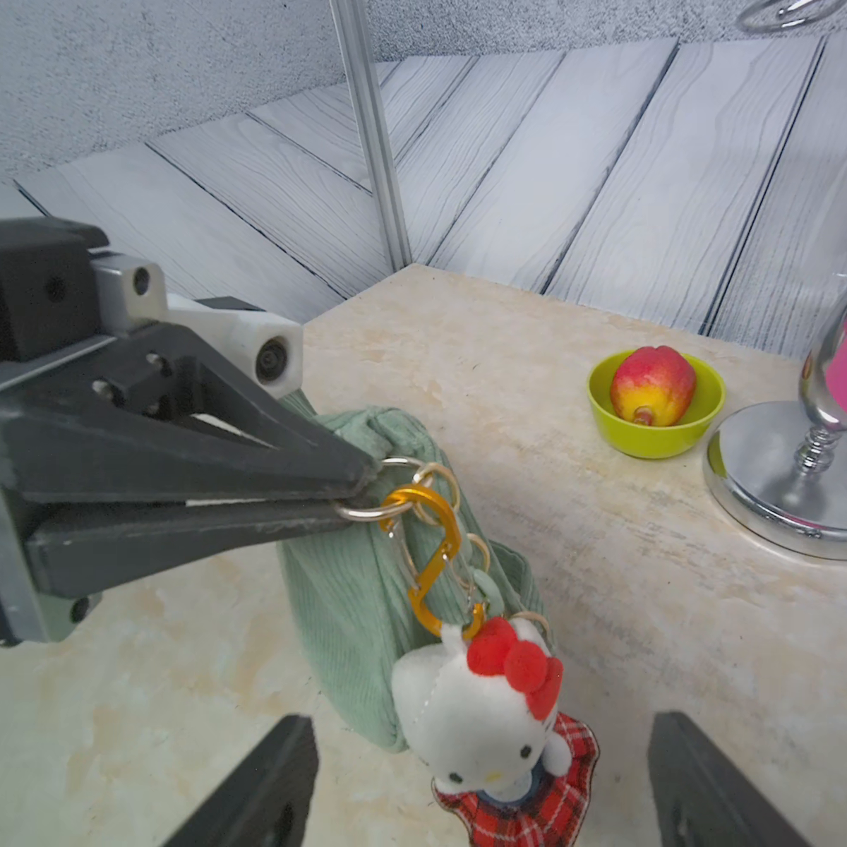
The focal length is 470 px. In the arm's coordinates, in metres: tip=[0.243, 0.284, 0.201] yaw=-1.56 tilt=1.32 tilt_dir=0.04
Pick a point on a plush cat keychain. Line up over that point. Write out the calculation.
Plush cat keychain: pixel (509, 757)
Where the gripper would land: (512, 837)
Error right in the image ≈ 0.002 m
Error up in the image ≈ 0.011 m
Image right, in the arm's axes = (cos(yaw), sin(yaw)) = (cos(-1.56), sin(-1.56)) = (0.011, -1.000)
Image up, in the arm's axes = (-sin(yaw), cos(yaw)) = (1.000, 0.011)
Move = error right * image right + error up * image up = 0.002 * (0.011, -1.000) + 0.011 * (1.000, 0.011) = (0.011, -0.002) m
Goal = tip + move = (0.243, 0.284) + (0.011, -0.002) = (0.254, 0.282) m
Distance to move = sqrt(0.011^2 + (-0.002)^2) = 0.011 m
Already lined up (within 0.02 m)? 0.011 < 0.02, so yes
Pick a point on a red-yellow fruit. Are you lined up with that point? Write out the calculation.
Red-yellow fruit: pixel (655, 377)
Where the gripper would land: (512, 837)
Error right in the image ≈ 0.123 m
Error up in the image ≈ 0.278 m
Image right, in the arm's axes = (cos(yaw), sin(yaw)) = (cos(-1.56), sin(-1.56)) = (0.011, -1.000)
Image up, in the arm's axes = (-sin(yaw), cos(yaw)) = (1.000, 0.011)
Move = error right * image right + error up * image up = 0.123 * (0.011, -1.000) + 0.278 * (1.000, 0.011) = (0.279, -0.120) m
Goal = tip + move = (0.243, 0.284) + (0.279, -0.120) = (0.522, 0.164) m
Distance to move = sqrt(0.279^2 + (-0.120)^2) = 0.304 m
Lined up (within 0.02 m)? 0.304 >= 0.02, so no
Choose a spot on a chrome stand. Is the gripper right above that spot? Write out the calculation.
Chrome stand: pixel (810, 481)
Where the gripper would land: (512, 837)
Error right in the image ≈ 0.219 m
Error up in the image ≈ 0.206 m
Image right, in the arm's axes = (cos(yaw), sin(yaw)) = (cos(-1.56), sin(-1.56)) = (0.011, -1.000)
Image up, in the arm's axes = (-sin(yaw), cos(yaw)) = (1.000, 0.011)
Move = error right * image right + error up * image up = 0.219 * (0.011, -1.000) + 0.206 * (1.000, 0.011) = (0.208, -0.217) m
Goal = tip + move = (0.243, 0.284) + (0.208, -0.217) = (0.451, 0.067) m
Distance to move = sqrt(0.208^2 + (-0.217)^2) = 0.301 m
Lined up (within 0.02 m)? 0.301 >= 0.02, so no
